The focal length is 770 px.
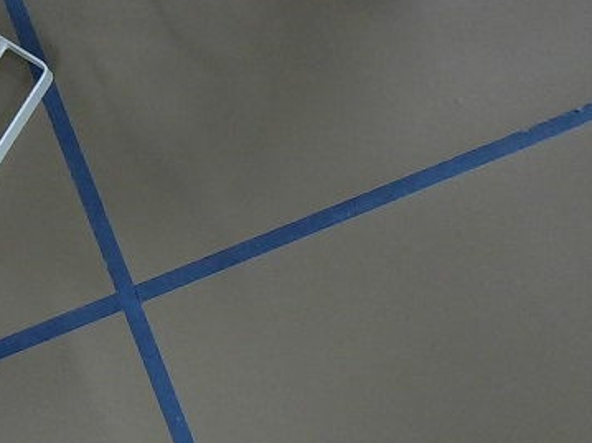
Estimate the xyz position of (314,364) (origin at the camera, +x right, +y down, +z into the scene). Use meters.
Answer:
(0.009, 0.076, 0.404)

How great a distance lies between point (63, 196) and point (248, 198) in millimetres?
98

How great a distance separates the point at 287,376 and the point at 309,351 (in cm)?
1.7

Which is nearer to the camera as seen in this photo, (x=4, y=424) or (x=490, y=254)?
(x=4, y=424)

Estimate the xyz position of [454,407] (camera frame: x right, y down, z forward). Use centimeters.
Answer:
(8.3, 9.8, 40.8)

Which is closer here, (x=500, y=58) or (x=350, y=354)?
(x=350, y=354)

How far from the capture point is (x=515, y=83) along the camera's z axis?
432 mm

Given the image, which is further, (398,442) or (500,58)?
(500,58)

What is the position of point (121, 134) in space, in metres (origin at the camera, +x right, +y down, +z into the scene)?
(-0.094, -0.047, 0.410)

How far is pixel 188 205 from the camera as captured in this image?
0.41m

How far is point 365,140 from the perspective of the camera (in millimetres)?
421

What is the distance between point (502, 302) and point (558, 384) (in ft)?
0.17

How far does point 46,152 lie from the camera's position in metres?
0.41

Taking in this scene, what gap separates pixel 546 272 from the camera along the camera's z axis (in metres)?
0.42

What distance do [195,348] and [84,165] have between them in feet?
0.38

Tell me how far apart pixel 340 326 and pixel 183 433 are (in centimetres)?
9.9

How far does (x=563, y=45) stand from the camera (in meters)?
0.44

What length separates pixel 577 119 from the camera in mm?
433

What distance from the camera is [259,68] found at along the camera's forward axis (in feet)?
1.38

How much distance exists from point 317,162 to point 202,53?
87mm

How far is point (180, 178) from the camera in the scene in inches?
16.14
